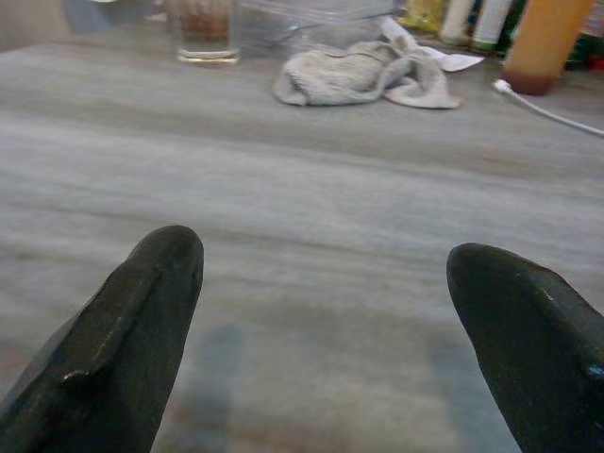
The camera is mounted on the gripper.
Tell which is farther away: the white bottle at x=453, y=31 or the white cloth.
the white bottle
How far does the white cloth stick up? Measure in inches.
1.3 inches
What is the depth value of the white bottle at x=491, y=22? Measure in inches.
18.1 inches
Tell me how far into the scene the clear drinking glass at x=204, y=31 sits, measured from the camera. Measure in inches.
14.0 inches
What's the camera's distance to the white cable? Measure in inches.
14.4 inches
